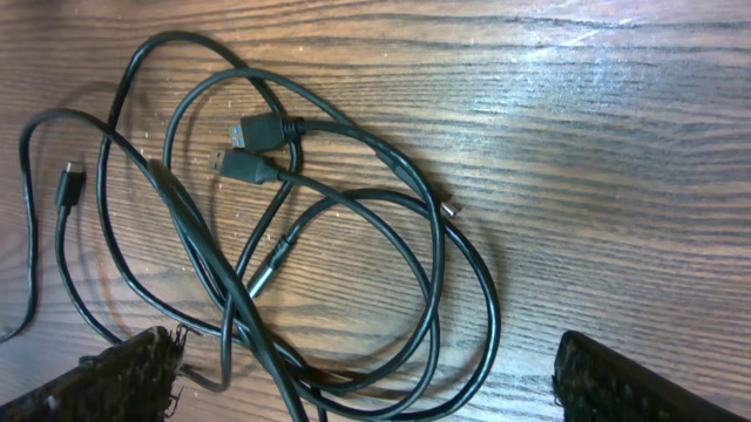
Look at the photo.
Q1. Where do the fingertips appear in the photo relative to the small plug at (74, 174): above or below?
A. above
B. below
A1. B

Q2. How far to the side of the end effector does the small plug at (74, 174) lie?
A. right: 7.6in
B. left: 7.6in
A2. B

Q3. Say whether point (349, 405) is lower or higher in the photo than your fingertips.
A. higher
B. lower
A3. B

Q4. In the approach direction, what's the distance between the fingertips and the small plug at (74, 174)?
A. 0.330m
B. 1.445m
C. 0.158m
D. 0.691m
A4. C

